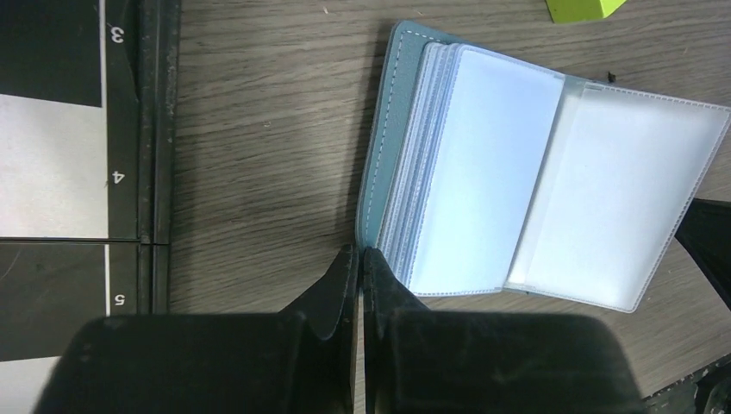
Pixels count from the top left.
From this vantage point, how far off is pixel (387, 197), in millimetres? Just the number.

143

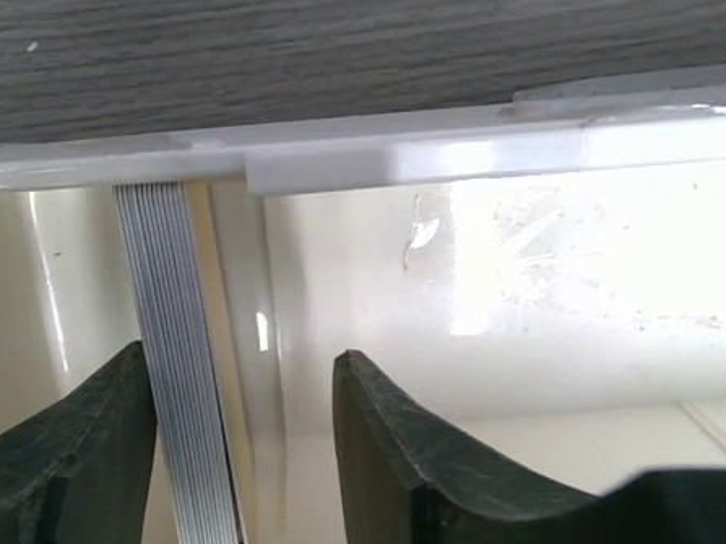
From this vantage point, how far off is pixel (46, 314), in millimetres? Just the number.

175

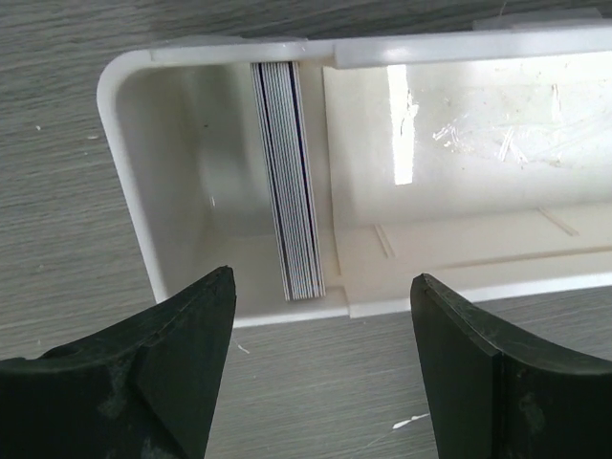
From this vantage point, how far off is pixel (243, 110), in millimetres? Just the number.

185

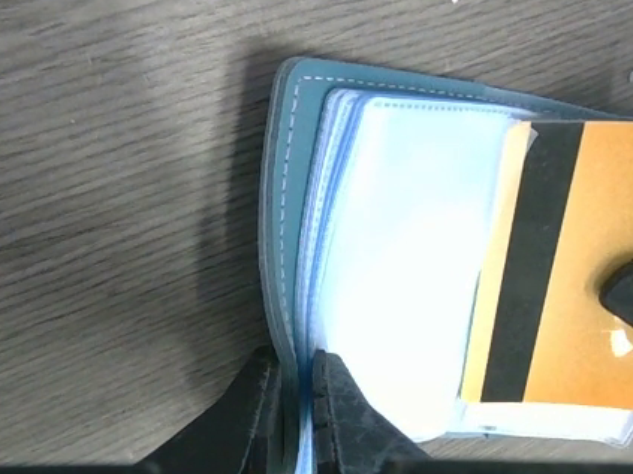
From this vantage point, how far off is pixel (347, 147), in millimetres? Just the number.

136

